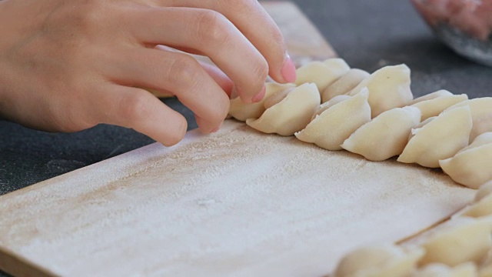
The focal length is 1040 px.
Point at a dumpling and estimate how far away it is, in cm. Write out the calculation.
Location: (383, 134)
Opposite edges: (351, 151), (420, 113)
Size in pixels = √((420 − 351)² + (151 − 113)²) = 79 px
Actual size ≈ 4.3 cm
Distance from the camera = focal length × actual size ÷ size in pixels = 1040 × 4.3 ÷ 79 = 56.6 cm
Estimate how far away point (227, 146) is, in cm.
59.4
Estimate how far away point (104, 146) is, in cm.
64.3
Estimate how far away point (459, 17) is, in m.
0.769
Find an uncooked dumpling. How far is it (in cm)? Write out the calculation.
Location: (337, 122)
Opposite edges: (306, 141), (367, 103)
Size in pixels = √((367 − 306)² + (141 − 103)²) = 72 px
Actual size ≈ 4.1 cm
Distance from the camera = focal length × actual size ÷ size in pixels = 1040 × 4.1 ÷ 72 = 59.2 cm
